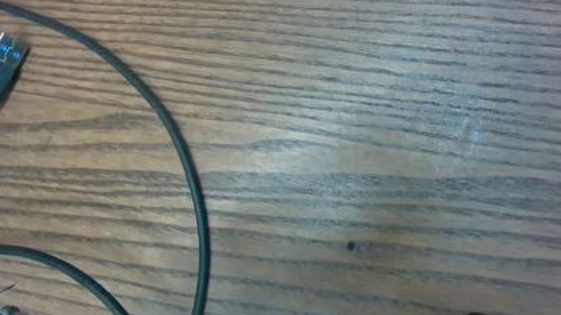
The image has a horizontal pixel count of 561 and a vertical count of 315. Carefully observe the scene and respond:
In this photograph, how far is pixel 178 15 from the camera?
18.6cm

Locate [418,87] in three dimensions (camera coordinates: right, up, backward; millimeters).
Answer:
(50, 26, -164)

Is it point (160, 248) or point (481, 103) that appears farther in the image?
point (160, 248)

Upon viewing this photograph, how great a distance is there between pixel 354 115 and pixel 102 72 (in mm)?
114

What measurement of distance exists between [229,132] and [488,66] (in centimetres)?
9.9

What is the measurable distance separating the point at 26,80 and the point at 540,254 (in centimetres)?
22.9

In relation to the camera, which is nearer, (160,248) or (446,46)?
(446,46)

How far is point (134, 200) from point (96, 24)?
0.08 metres

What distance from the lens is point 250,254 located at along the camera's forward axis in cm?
17.5

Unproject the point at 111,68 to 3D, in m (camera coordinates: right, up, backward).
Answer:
(-0.077, 0.040, -0.192)

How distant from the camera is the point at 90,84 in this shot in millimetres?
194

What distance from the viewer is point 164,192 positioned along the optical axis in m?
0.18

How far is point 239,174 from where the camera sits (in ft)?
0.58

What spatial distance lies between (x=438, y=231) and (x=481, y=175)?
0.03 meters

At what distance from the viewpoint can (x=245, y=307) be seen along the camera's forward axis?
0.17m

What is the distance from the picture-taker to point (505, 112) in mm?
157

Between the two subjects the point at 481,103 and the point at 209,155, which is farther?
the point at 209,155

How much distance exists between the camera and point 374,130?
0.546 feet

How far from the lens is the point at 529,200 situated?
154mm

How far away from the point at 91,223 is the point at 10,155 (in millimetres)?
57

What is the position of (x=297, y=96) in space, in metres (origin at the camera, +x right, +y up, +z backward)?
(0.006, 0.024, -0.173)
